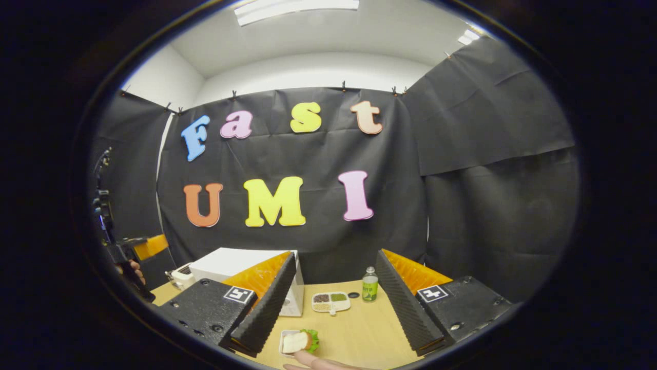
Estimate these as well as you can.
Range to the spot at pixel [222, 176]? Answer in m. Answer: 0.842 metres
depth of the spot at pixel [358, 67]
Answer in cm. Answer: 121.9 centimetres
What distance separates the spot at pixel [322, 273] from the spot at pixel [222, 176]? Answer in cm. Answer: 88.8 centimetres
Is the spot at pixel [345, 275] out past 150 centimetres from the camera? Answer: no
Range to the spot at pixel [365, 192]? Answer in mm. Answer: 908 millimetres
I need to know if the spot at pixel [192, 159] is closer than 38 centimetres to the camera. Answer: no
